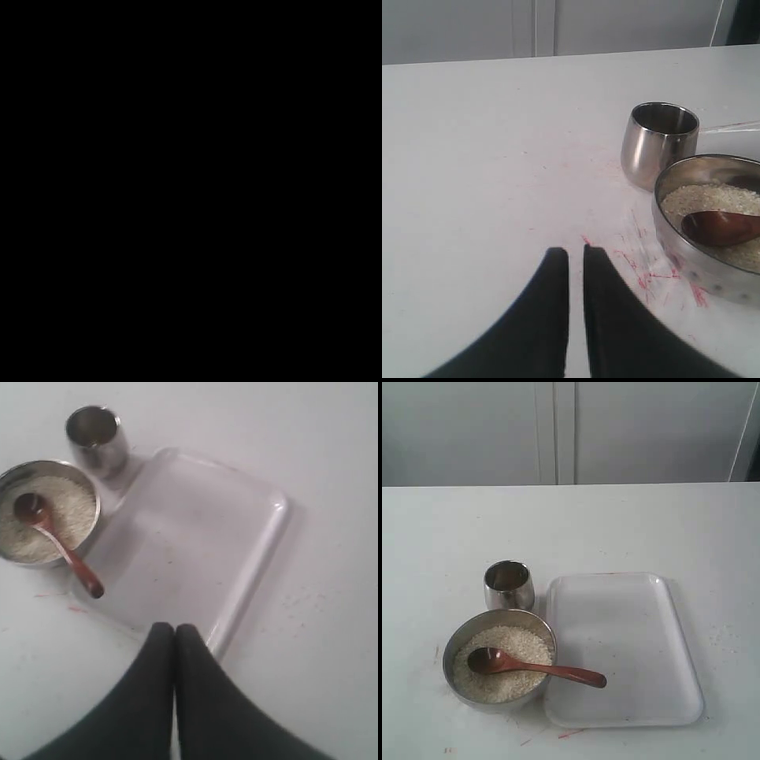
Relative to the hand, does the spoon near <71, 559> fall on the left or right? Left
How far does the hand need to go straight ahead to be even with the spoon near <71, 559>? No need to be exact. About 298 millimeters
